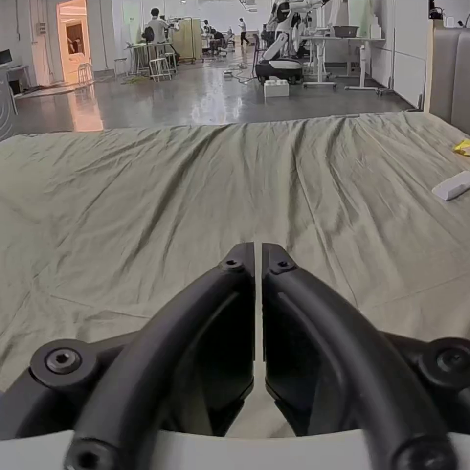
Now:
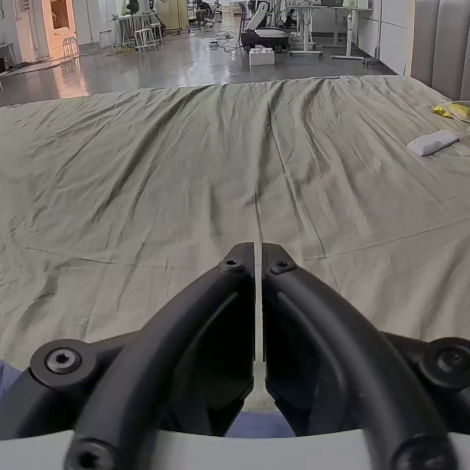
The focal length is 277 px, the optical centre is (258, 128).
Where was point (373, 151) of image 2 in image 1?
[399, 197]
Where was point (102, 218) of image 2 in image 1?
[131, 269]
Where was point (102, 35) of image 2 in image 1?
[117, 63]
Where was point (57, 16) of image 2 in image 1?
[73, 41]
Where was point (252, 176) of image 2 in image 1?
[282, 228]
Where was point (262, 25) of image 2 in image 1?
[277, 56]
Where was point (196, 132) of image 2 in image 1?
[222, 177]
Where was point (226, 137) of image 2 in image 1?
[252, 183]
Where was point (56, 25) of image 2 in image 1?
[72, 50]
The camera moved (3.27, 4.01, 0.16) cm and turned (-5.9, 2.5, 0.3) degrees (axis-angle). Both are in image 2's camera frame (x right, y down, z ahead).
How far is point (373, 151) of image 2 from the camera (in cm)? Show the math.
Same point in image 1: (399, 197)
Lens distortion: too large to triangulate
Depth by eye ~ 53.6 cm
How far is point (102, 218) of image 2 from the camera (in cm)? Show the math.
Same point in image 1: (131, 269)
Lens distortion: too large to triangulate
Depth by eye ~ 37.5 cm
